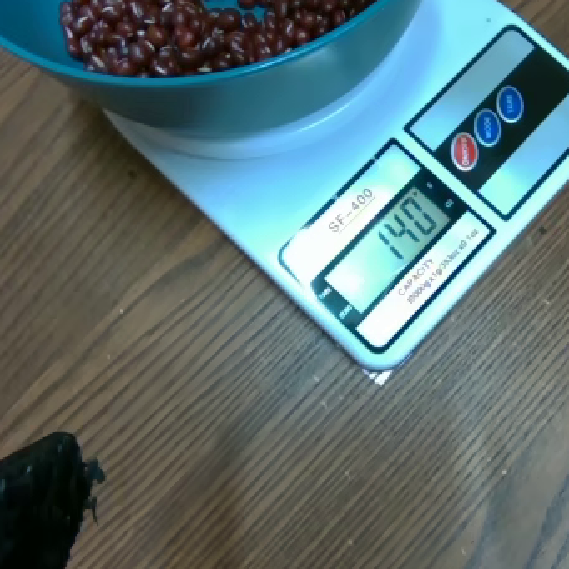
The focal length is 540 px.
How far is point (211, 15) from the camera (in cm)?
19.9
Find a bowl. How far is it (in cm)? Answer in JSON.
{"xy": [237, 102], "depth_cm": 15.6}
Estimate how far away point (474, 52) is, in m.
0.226
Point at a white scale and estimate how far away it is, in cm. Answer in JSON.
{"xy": [374, 199], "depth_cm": 21.4}
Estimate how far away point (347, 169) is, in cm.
21.6
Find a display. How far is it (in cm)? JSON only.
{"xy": [392, 241], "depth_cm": 21.2}
